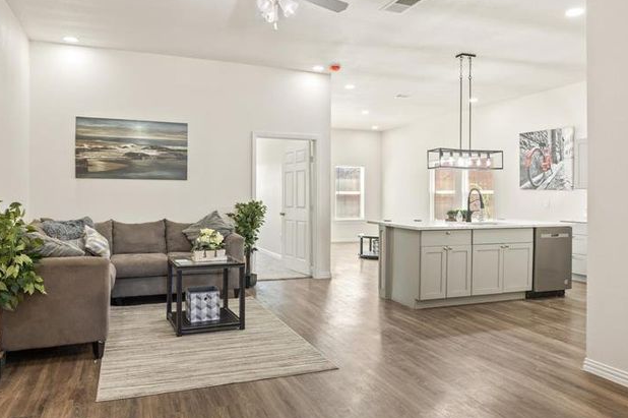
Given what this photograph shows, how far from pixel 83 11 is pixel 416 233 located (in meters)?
4.07

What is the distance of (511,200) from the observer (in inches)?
334

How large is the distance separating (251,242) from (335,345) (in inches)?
98.8

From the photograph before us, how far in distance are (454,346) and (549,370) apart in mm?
699

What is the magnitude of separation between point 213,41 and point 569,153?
5578mm

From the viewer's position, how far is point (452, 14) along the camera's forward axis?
4.61 meters

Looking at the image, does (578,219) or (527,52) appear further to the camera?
(578,219)

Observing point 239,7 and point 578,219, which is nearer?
point 239,7

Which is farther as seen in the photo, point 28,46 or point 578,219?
point 578,219

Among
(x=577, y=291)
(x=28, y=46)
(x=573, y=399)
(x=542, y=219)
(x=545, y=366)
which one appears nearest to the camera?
(x=573, y=399)

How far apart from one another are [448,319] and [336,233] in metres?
7.24

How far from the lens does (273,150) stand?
918 cm

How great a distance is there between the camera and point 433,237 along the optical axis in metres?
5.01

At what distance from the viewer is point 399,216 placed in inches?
450

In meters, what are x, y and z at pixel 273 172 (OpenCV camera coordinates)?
(-0.81, -0.73, 9.15)

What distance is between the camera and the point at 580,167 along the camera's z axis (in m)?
7.10

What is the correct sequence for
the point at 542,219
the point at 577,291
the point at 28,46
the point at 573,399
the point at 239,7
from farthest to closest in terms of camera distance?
1. the point at 542,219
2. the point at 577,291
3. the point at 28,46
4. the point at 239,7
5. the point at 573,399

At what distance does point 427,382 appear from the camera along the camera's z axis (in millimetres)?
3063

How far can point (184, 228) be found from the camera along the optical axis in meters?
5.81

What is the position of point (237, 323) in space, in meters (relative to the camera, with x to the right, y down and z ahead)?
(-0.70, 1.04, 4.17)

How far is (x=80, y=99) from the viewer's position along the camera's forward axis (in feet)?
18.2

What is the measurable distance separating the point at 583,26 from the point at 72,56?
5810 mm

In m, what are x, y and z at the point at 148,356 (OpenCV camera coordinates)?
(-1.25, 1.11, 3.44)
